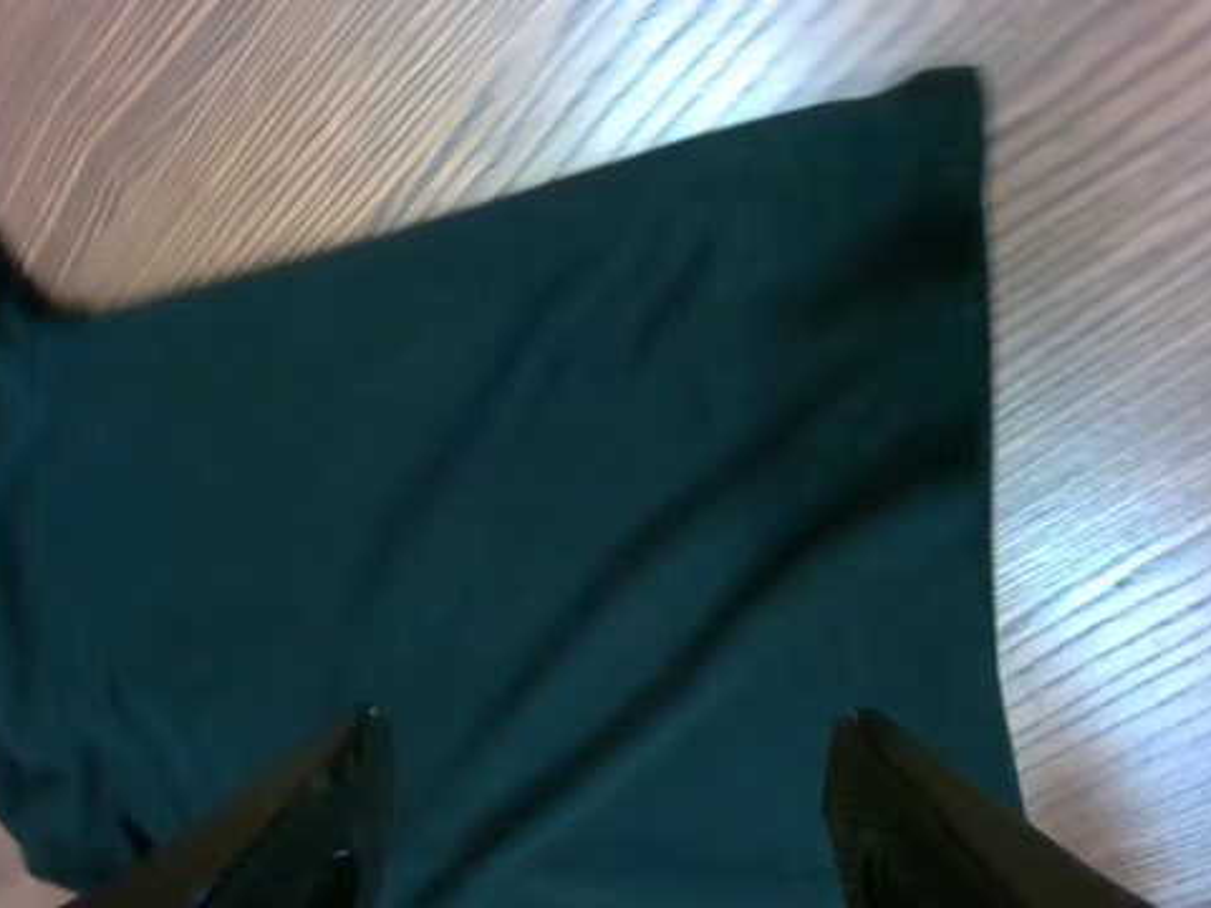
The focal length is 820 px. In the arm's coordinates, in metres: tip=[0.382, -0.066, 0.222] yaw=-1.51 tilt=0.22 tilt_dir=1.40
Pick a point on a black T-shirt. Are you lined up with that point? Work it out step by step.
Black T-shirt: at (518, 475)
Going straight down, the gripper lands at: (743, 323)
Offset right in the image ≈ -0.091 m
Offset up in the image ≈ -0.072 m
Image right, in the arm's axes = (cos(yaw), sin(yaw)) = (cos(-1.51), sin(-1.51)) = (0.061, -0.998)
Image up, in the arm's axes = (-sin(yaw), cos(yaw)) = (0.998, 0.061)
Move = offset right × image right + offset up × image up = -0.091 × (0.061, -0.998) + (-0.072) × (0.998, 0.061) = (-0.077, 0.086) m
New position = tip + move = (0.382, -0.066) + (-0.077, 0.086) = (0.305, 0.020) m
Distance to move = √((-0.077)² + 0.086²) = 0.115 m
Lined up (within 0.02 m)? 0.115 ≥ 0.02, so no
